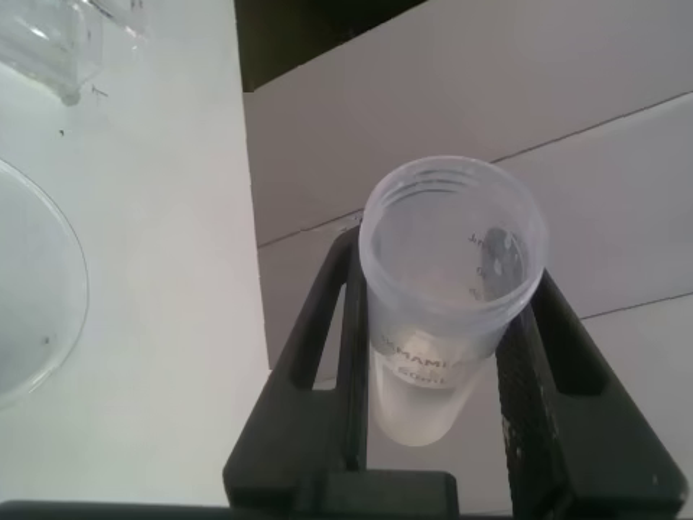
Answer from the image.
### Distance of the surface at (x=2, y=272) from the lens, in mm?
238 mm

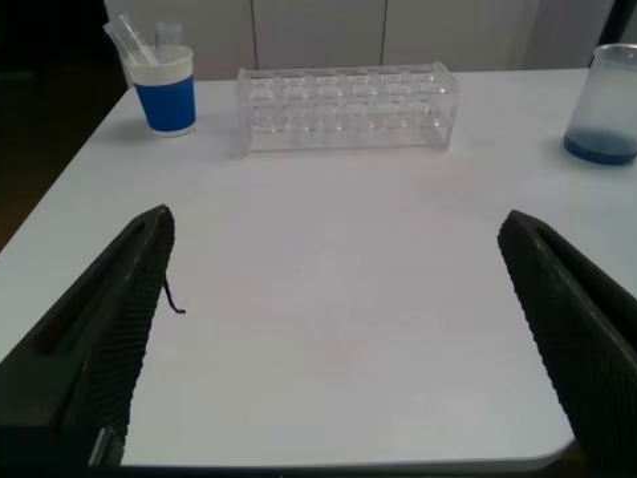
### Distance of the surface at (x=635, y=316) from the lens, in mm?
82 mm

